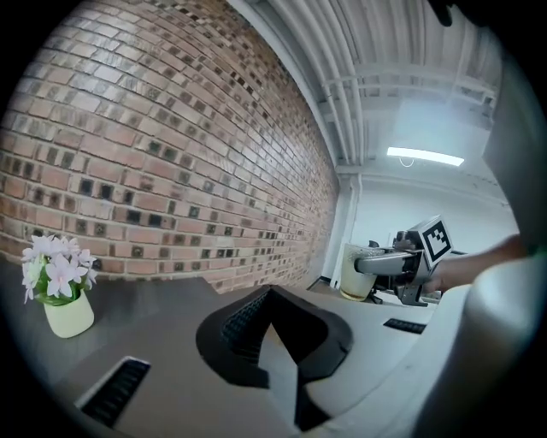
camera-nearest of pixel (253, 105) and the cup at (356, 275) = The cup at (356, 275).
straight-line distance the cup at (356, 275) to pixel (307, 117) = 58.5 in.
distance camera to pixel (354, 214) = 99.2 in.
